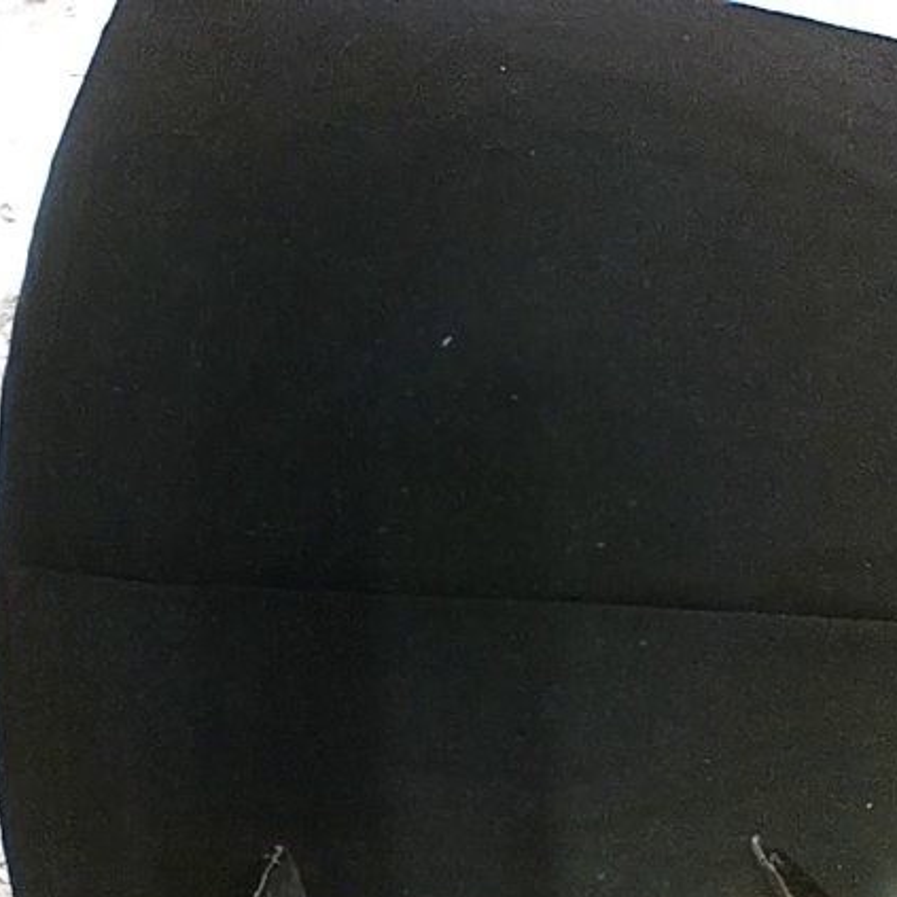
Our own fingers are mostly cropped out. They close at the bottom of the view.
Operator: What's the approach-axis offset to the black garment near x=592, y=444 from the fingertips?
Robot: 151 millimetres.
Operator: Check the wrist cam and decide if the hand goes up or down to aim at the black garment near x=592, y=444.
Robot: Up.
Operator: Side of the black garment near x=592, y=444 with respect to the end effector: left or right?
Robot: Right.
